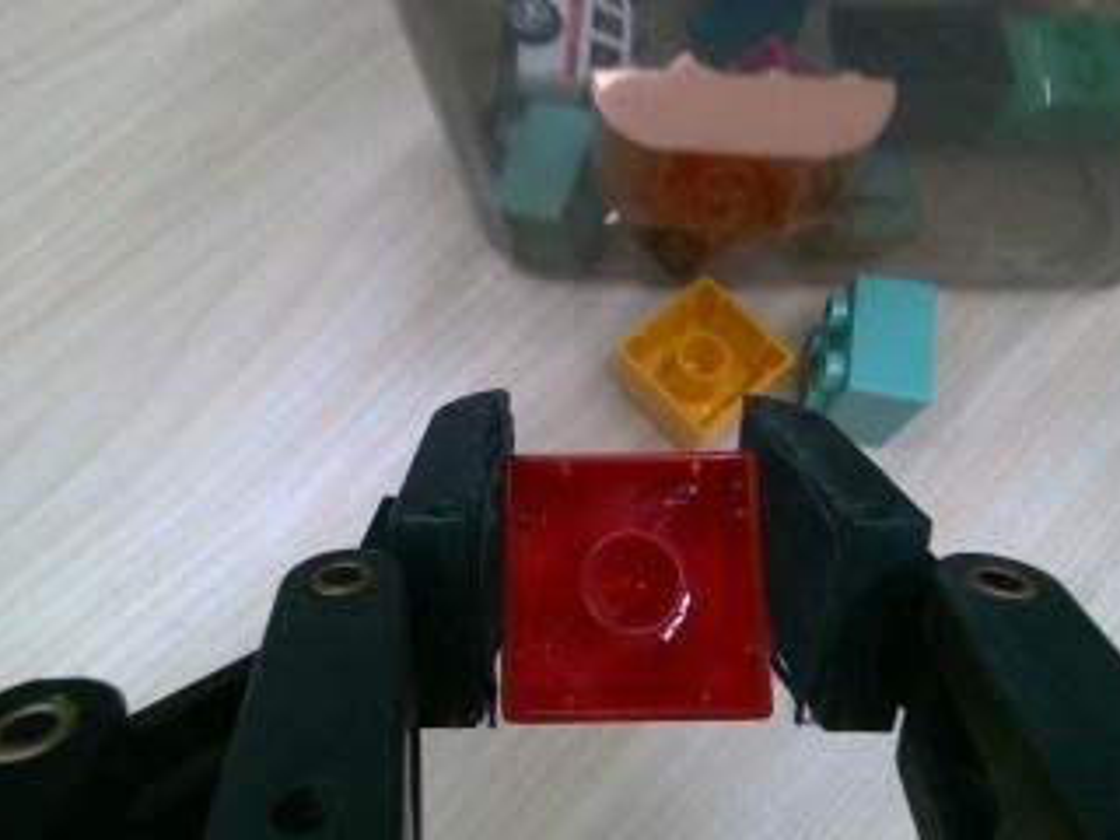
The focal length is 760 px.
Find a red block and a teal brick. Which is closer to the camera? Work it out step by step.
Red block: pixel (635, 614), depth ≈ 8.8 cm
Teal brick: pixel (1093, 64), depth ≈ 12.9 cm
Compare the depths: 8.8 < 12.9
Answer: red block
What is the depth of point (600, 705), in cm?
8.6
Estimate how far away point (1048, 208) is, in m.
0.172
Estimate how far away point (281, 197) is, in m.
0.239
